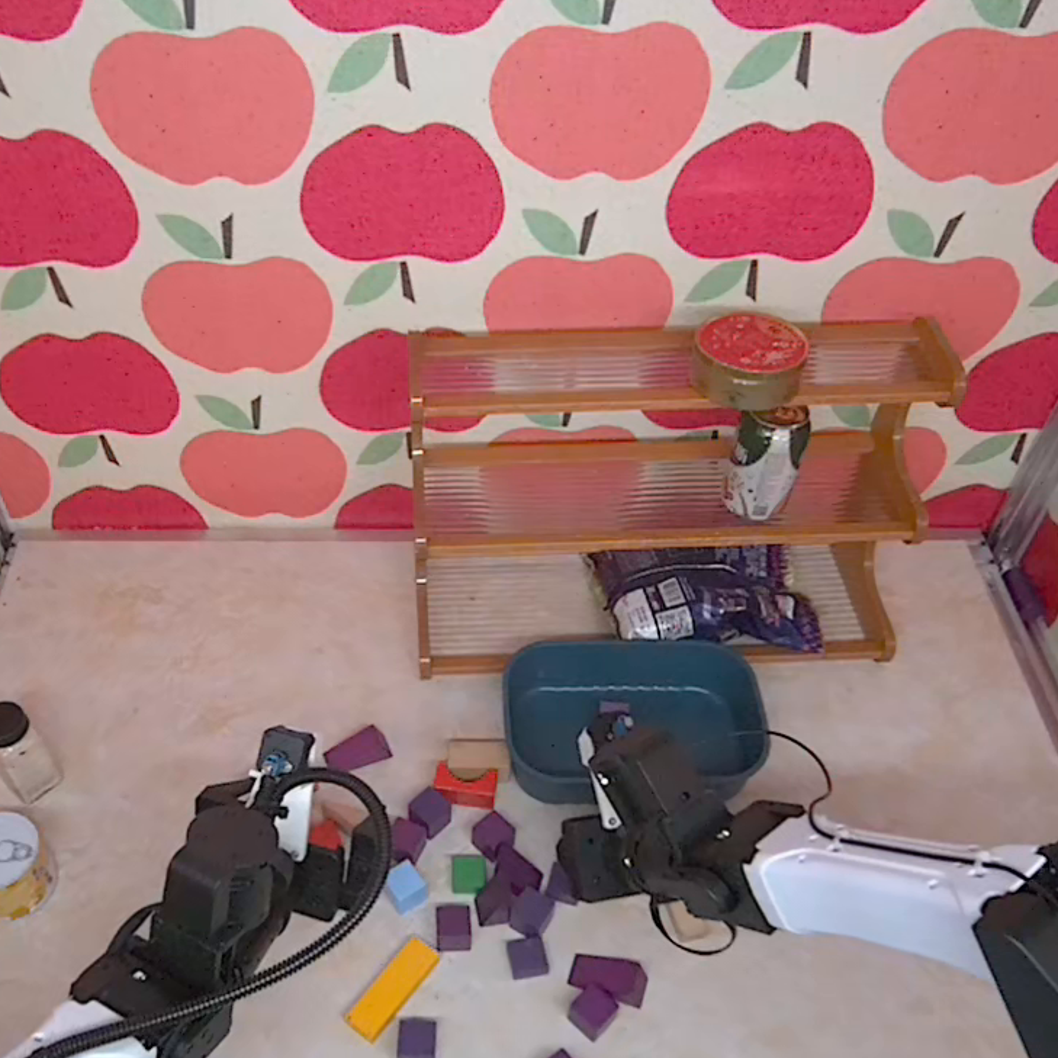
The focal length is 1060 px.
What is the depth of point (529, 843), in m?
0.983
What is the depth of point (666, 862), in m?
0.755
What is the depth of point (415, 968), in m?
0.900
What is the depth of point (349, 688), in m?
1.102
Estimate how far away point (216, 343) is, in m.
1.080
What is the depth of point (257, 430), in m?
1.167
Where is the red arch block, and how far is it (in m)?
(479, 794), 0.996 m
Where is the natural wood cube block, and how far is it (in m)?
(470, 759), 1.014 m
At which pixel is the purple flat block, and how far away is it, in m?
(627, 983), 0.881 m
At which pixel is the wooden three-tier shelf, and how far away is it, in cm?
(735, 478), 100.1 cm
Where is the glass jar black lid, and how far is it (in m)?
(5, 727), 0.943 m
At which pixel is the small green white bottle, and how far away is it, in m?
(767, 454), 0.963 m
